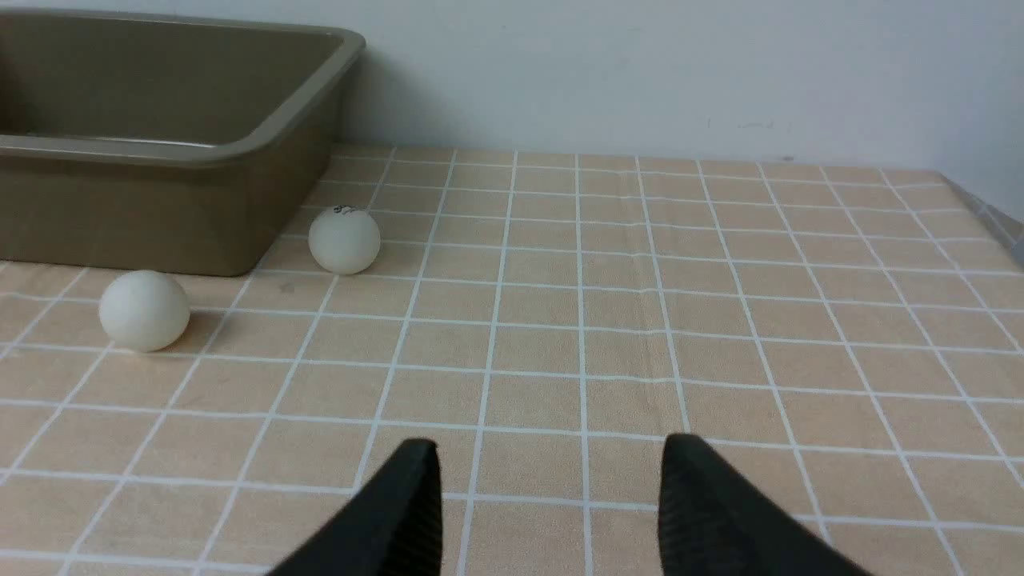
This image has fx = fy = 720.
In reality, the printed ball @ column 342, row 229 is 4.0 centimetres wide.
